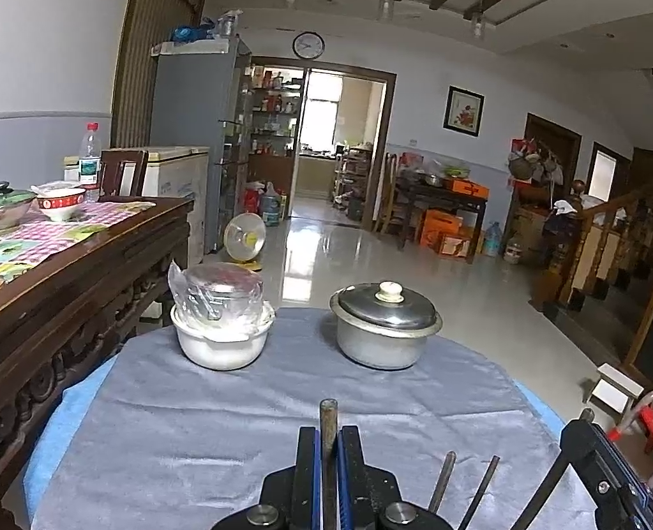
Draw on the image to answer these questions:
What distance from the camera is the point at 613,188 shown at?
15.741ft

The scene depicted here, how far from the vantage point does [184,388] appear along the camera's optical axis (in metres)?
0.568

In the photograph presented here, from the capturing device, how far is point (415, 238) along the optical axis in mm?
4605

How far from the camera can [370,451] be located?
0.495m

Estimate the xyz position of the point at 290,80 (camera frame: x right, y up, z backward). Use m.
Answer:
(-0.425, 2.325, -4.485)

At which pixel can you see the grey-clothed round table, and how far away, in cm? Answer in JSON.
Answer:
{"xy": [194, 447], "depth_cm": 45.3}

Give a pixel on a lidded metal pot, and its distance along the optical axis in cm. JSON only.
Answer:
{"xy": [382, 326], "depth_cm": 67.9}

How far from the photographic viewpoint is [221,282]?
2.019 feet

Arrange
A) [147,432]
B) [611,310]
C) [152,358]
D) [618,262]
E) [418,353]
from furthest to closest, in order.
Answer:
[618,262] → [611,310] → [418,353] → [152,358] → [147,432]

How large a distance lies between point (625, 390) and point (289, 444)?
200.1cm

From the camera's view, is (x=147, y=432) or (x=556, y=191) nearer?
(x=147, y=432)

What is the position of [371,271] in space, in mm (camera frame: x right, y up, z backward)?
(374, -50, -3287)

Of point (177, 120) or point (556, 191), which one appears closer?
point (177, 120)

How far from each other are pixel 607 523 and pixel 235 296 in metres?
0.577

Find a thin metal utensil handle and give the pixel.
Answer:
(327, 416)

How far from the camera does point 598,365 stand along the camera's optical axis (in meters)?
2.201

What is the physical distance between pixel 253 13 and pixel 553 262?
4.292 m

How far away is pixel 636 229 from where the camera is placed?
9.120 feet

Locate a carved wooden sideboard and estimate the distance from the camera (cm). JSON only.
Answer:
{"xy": [2, 333], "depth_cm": 34.1}

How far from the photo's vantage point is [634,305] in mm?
2399

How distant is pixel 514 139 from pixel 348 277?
329.6cm
